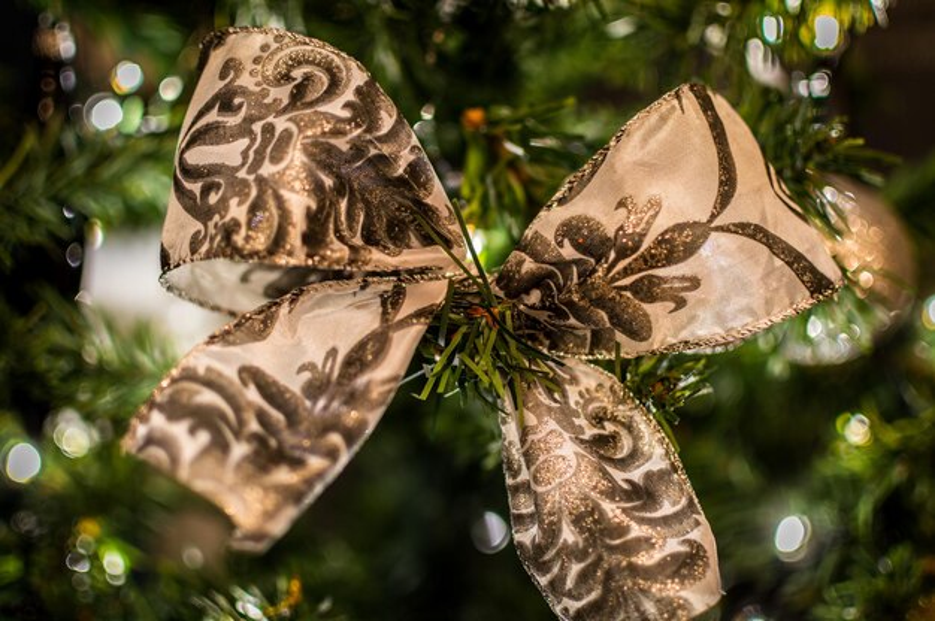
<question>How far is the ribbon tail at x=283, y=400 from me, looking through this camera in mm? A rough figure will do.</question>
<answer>333 mm</answer>
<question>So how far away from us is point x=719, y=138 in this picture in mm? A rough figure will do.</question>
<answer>361 mm</answer>
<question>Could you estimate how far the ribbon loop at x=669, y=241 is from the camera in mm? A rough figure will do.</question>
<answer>356 mm</answer>
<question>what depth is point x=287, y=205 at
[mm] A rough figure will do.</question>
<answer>340 mm</answer>
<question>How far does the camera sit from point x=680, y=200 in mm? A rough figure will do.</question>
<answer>356 mm</answer>
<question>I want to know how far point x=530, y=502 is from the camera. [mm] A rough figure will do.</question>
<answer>371 mm</answer>
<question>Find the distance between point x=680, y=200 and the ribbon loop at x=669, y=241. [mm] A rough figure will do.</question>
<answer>13 mm</answer>
